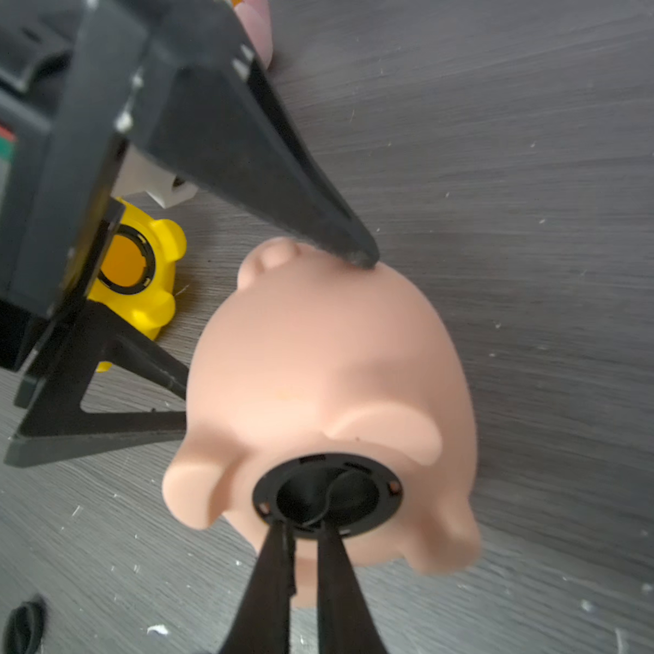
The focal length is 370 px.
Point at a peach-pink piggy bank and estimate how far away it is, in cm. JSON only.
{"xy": [328, 371], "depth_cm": 9.1}
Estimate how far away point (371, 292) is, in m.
0.105
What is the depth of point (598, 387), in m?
0.159
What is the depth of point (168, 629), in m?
0.218
